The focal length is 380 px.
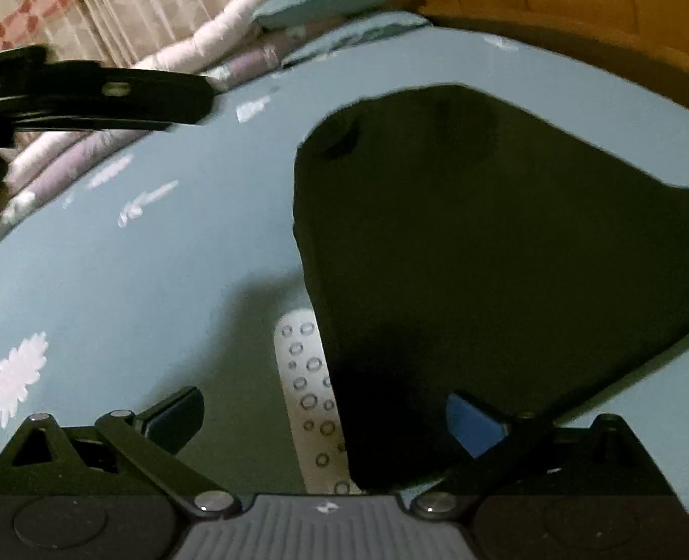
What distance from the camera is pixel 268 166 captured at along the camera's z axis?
0.396 metres

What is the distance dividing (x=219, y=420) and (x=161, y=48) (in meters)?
2.482

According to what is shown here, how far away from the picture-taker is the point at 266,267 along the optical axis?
265 millimetres

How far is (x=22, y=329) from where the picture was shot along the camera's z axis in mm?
351

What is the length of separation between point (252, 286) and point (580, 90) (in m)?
0.422

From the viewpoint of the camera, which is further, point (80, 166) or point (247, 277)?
point (80, 166)

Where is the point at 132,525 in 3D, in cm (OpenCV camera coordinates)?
(-3.4, 3.9, 4.4)

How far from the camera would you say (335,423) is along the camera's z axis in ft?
0.548

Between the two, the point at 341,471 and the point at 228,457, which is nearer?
the point at 341,471

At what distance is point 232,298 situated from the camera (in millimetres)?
253

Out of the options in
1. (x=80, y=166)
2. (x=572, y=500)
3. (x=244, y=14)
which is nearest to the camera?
(x=572, y=500)

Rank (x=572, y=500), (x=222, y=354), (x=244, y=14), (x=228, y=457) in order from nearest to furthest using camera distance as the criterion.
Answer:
1. (x=572, y=500)
2. (x=228, y=457)
3. (x=222, y=354)
4. (x=244, y=14)

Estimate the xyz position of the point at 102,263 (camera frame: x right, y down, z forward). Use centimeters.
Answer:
(-28.4, -2.4, 38.0)

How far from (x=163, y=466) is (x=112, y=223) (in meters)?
0.507

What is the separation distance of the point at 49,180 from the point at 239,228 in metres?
1.047

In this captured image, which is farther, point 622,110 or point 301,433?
point 622,110

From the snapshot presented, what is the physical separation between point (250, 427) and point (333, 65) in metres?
0.751

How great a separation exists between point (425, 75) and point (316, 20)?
561mm

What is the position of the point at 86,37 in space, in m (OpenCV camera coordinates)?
(-1.601, -1.590, 1.602)

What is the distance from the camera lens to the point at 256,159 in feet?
1.392

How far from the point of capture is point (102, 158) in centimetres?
89.9

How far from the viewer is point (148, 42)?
1.779m

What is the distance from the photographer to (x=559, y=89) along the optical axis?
35.4cm
